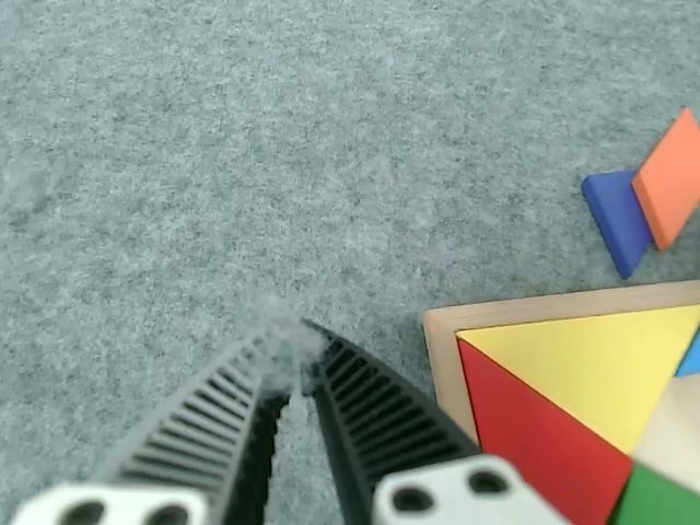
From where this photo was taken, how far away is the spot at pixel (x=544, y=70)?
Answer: About 9.7 inches from the camera.
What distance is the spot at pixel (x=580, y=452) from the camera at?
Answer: It's 6.1 inches away.
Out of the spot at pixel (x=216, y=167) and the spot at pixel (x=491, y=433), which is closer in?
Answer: The spot at pixel (x=491, y=433).
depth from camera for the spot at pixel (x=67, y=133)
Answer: Somewhere near 8.3 inches.
